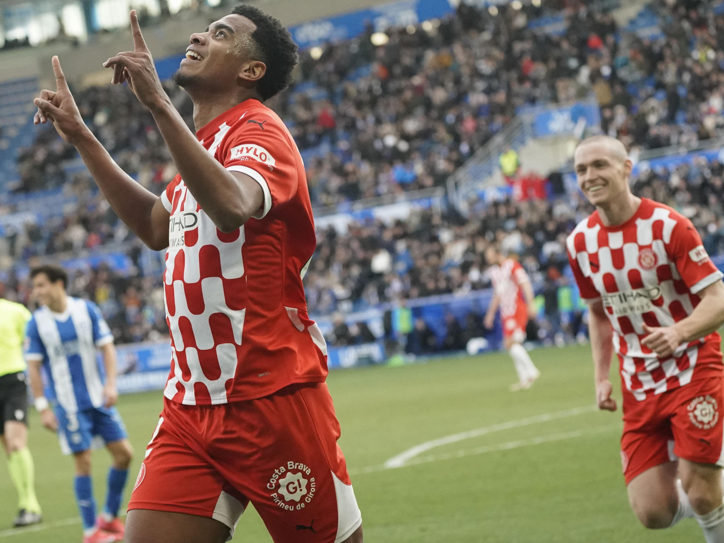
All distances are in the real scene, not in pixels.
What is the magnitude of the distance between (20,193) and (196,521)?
37.2 m

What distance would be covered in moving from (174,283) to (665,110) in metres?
24.2

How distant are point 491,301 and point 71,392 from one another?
16.6 meters

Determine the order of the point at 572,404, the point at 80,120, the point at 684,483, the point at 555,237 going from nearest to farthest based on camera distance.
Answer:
the point at 80,120 → the point at 684,483 → the point at 572,404 → the point at 555,237

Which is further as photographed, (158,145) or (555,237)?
(158,145)

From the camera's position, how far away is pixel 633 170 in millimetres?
24053

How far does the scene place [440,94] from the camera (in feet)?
102

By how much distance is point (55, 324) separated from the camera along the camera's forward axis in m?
8.48

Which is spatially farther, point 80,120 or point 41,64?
point 41,64

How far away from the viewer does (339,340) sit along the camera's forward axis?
82.0 ft

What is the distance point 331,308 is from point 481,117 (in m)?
7.86

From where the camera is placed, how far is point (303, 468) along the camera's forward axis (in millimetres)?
3289

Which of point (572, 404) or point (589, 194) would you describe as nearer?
point (589, 194)

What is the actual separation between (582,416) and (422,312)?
12.9 meters

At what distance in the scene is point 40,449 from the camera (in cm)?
1582

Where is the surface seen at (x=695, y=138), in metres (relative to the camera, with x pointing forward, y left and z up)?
(24.43, -8.03, 3.20)

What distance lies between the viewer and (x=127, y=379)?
25.7 metres

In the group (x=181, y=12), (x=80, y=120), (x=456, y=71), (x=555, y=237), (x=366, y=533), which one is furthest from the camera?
(x=181, y=12)

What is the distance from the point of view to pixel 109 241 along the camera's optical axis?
3358 cm

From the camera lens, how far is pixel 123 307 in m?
28.9

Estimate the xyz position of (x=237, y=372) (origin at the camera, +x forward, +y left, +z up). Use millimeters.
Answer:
(3239, 399, -326)

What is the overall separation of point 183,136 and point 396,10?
113 feet

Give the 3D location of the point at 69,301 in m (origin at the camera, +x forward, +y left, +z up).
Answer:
(8.64, 2.52, -0.26)
